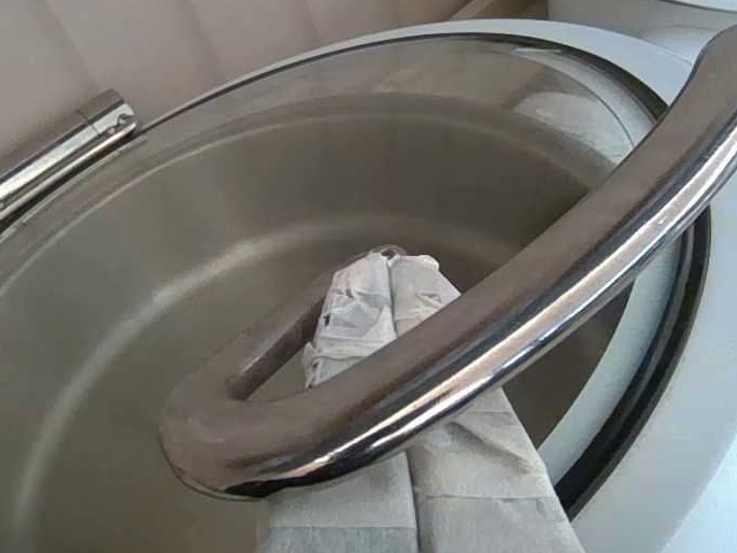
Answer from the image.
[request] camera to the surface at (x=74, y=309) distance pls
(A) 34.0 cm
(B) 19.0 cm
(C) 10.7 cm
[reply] (A) 34.0 cm
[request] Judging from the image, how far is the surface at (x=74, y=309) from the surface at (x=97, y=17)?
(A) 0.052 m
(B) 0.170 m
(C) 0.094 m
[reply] (B) 0.170 m
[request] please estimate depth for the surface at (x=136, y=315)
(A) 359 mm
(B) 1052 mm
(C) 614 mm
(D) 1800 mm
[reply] (A) 359 mm
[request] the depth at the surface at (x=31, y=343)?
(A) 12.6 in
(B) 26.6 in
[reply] (A) 12.6 in
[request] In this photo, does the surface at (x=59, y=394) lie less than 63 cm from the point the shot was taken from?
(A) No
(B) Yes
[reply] (B) Yes
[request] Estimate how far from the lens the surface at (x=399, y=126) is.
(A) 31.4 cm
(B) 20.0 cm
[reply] (A) 31.4 cm
